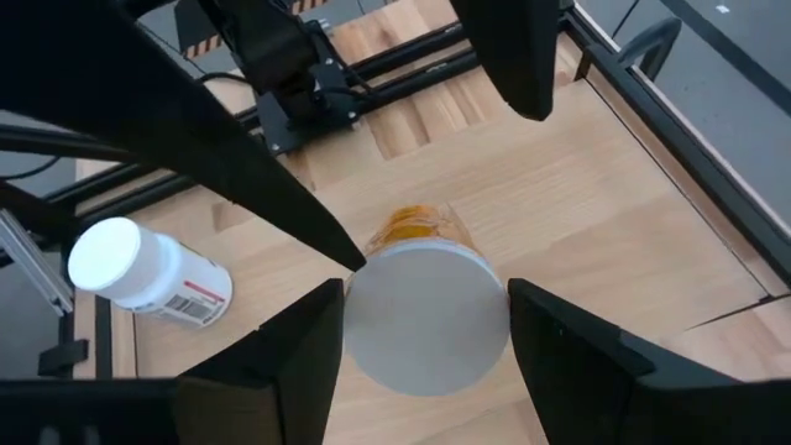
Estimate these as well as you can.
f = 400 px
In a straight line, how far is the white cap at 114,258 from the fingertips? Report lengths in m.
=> 0.195 metres.
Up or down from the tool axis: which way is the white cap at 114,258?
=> Down.
